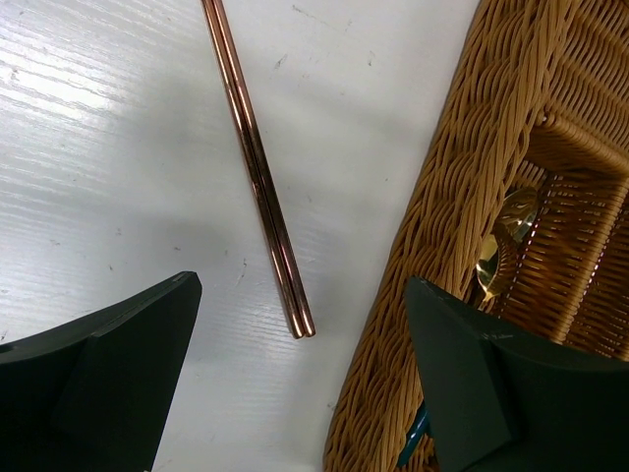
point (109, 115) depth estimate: 16.5 centimetres
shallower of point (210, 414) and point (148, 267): Point (148, 267)
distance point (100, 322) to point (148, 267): 10.0 centimetres
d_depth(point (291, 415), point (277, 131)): 5.0 centimetres
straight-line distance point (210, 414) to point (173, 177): 13.7 centimetres
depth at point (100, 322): 9.3 centimetres
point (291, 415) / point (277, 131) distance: 17.4 centimetres
